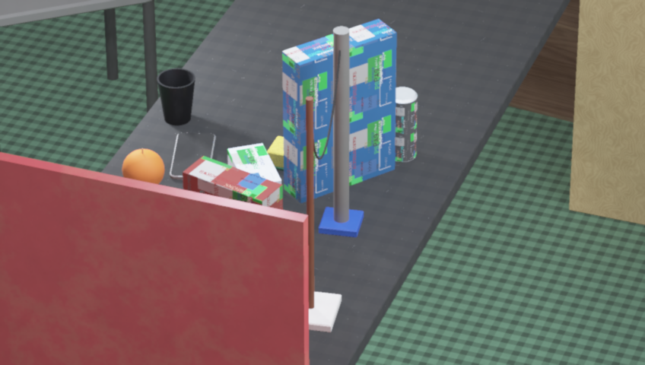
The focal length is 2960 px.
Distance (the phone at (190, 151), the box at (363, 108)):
36 centimeters
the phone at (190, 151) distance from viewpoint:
540 centimeters
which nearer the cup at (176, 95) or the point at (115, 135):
the cup at (176, 95)
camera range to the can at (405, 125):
533 centimeters
